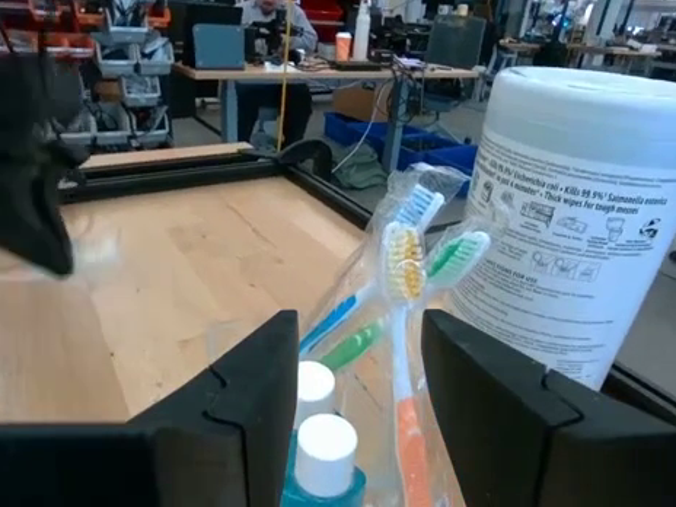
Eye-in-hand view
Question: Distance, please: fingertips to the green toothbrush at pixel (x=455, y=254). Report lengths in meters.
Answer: Looks like 0.093 meters.

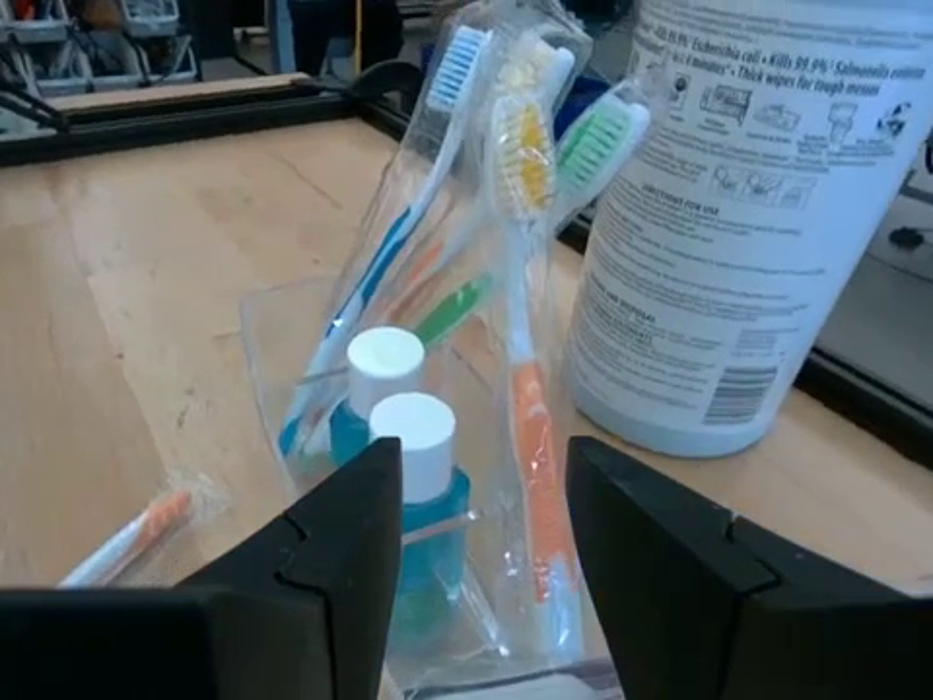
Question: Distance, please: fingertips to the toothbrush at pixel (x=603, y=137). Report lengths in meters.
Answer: Looks like 0.103 meters.

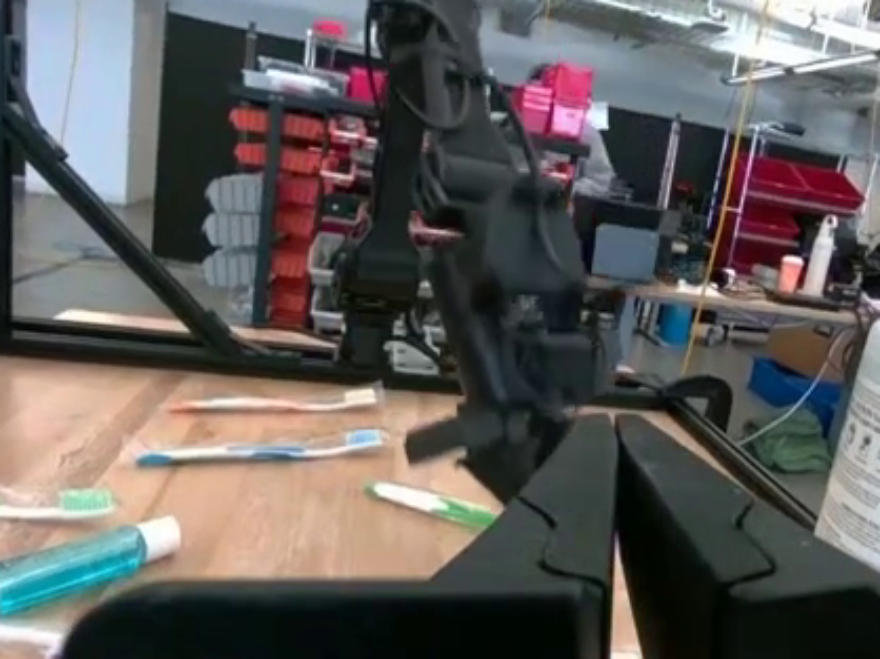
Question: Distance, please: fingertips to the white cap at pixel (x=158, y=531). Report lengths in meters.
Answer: Looks like 0.385 meters.

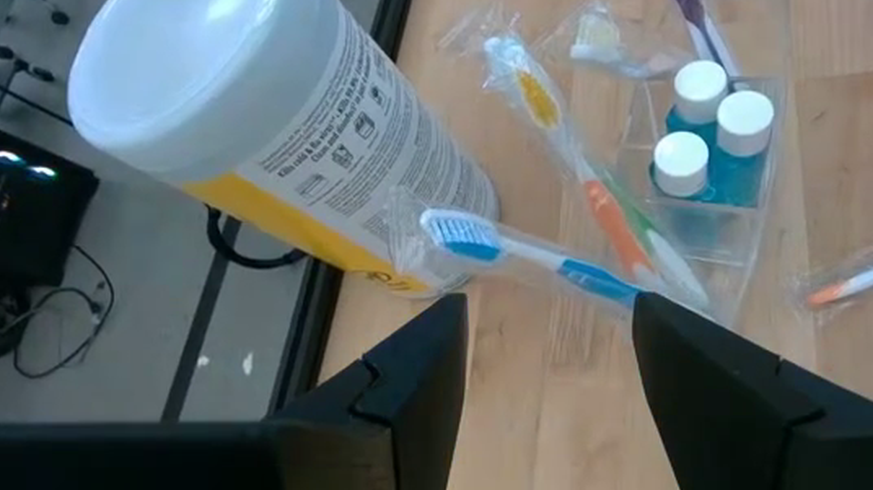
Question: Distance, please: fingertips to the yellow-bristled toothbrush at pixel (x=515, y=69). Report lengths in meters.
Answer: Looks like 0.094 meters.

